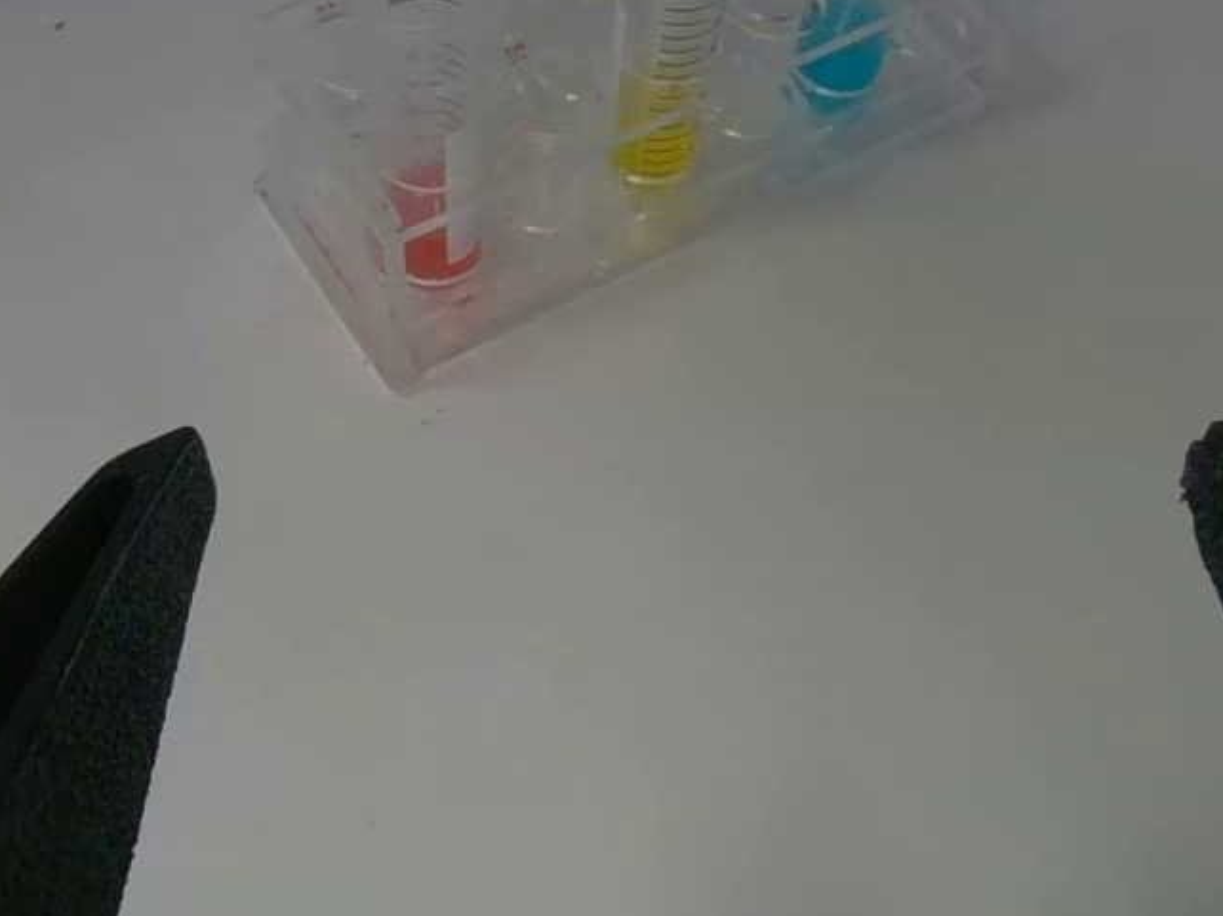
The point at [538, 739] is 0 millimeters above the tabletop.
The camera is 320 millimeters above the tabletop.
